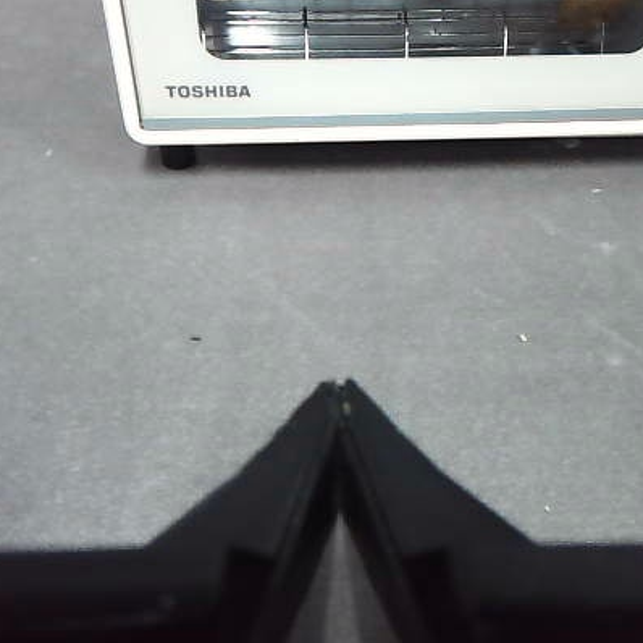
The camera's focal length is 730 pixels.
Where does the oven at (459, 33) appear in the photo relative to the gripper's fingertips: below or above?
above
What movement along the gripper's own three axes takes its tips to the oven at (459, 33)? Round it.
2 inches to the right, 2 inches up, 11 inches forward
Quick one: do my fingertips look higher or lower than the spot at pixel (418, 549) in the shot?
higher
